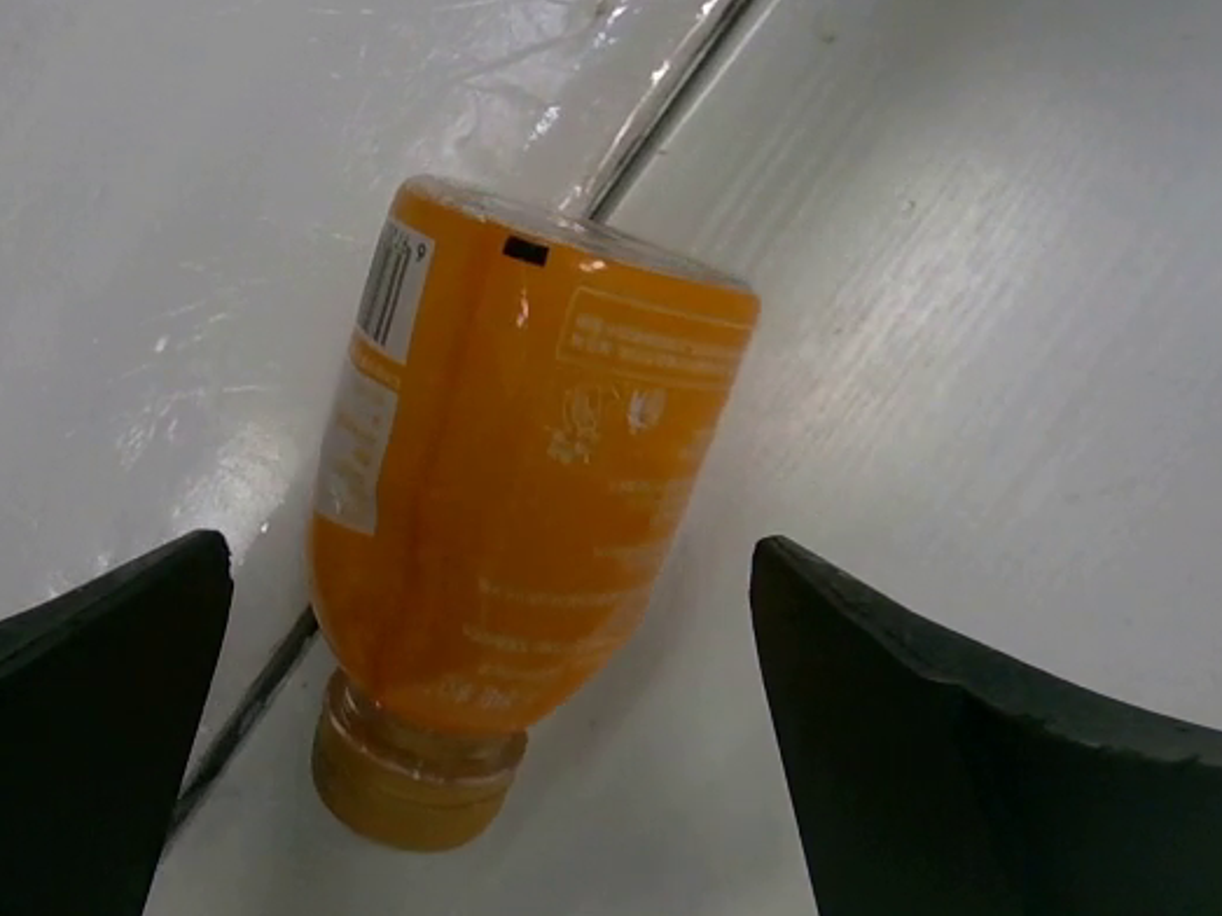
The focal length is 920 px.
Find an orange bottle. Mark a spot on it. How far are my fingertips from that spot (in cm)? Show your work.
Where the fingertips would meet: at (484, 555), depth ~ 14.9 cm
Orange bottle: at (522, 468), depth ~ 13.2 cm
Ahead = object depth - fingertip depth = 13.2 - 14.9 = -1.7 cm
Right of the fingertips ~ 0.6 cm
Down from the fingertips ~ -1.5 cm
Total distance = sqrt(ahead**2 + right**2 + down**2) = sqrt((-1.7)**2 + 0.6**2 + (-1.5)**2) = 2.3 cm
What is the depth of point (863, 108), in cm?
18.9
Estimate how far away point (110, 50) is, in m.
0.21
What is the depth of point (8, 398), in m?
0.21
